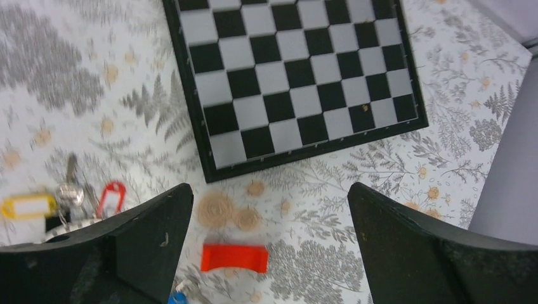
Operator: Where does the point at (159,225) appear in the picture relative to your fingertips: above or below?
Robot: Below
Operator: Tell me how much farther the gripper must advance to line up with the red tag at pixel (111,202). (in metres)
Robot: About 0.071 metres
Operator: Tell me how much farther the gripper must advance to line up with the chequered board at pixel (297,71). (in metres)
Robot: About 0.215 metres
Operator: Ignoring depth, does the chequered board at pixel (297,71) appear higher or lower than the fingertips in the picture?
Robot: Higher
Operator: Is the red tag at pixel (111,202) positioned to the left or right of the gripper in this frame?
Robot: Left
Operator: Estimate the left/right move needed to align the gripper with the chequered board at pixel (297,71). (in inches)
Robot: 1.3 inches to the right
